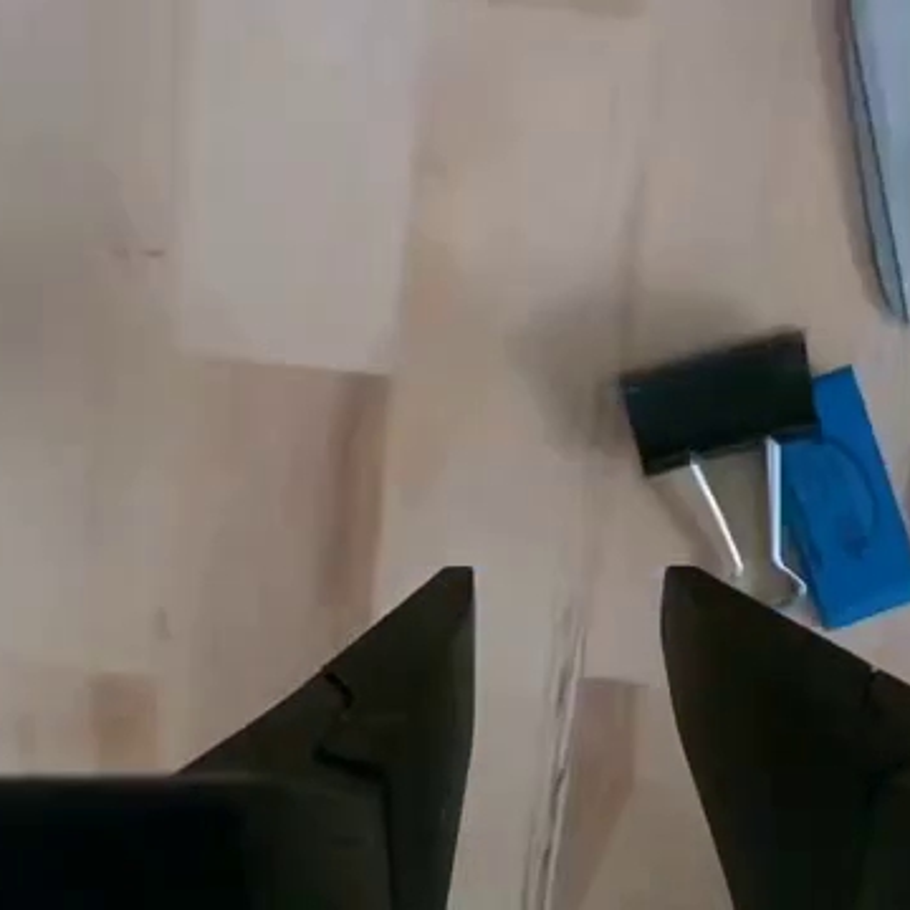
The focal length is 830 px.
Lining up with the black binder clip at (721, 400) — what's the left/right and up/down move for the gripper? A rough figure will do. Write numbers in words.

right: twenty-eight millimetres, then up: fourteen millimetres

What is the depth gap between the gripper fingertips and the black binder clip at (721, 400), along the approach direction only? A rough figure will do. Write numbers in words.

forty-four millimetres

